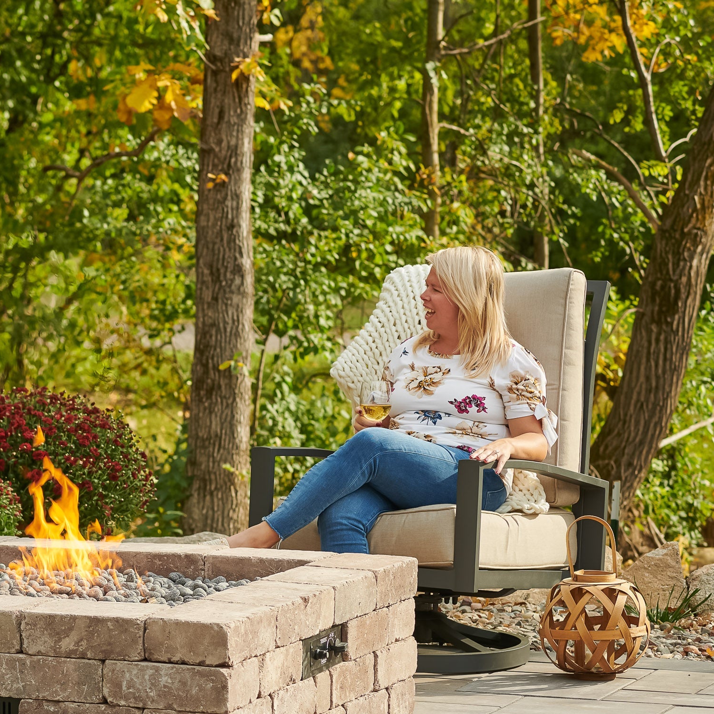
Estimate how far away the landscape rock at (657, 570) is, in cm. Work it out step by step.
Edge pixels: (627, 580), (675, 542)
True span ≈ 26.7 cm
Apparent span = √((675 - 627)² + (580 - 542)²) = 61 px
Focal length ≈ 2610 px
Distance from the camera = focal length × true span / apparent span = 2610 × 26.7 / 61 = 1142.4 cm
